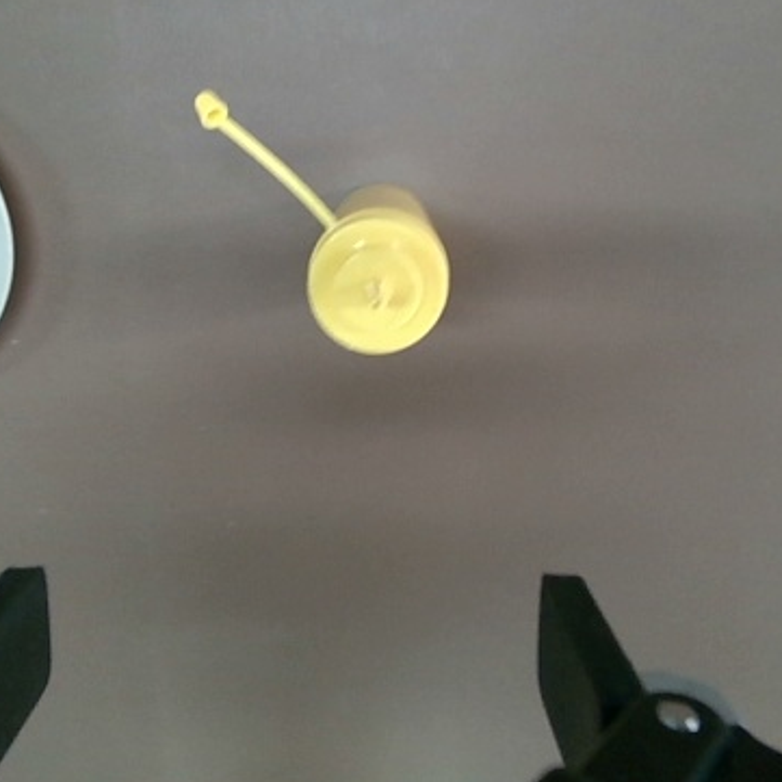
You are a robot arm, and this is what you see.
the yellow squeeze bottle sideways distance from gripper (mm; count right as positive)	22
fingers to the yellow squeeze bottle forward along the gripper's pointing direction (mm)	207
